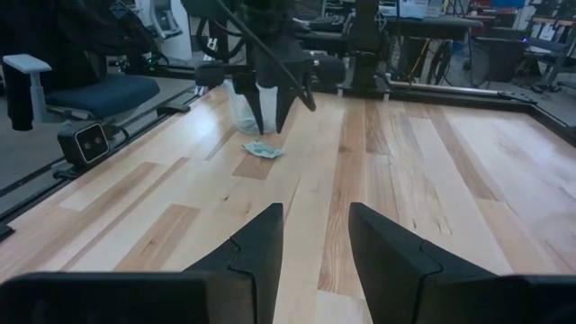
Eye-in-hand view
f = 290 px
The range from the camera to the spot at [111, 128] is 42 cm.
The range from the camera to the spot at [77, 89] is 136 cm.
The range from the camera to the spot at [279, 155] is 43 cm.
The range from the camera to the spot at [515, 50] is 328 cm.
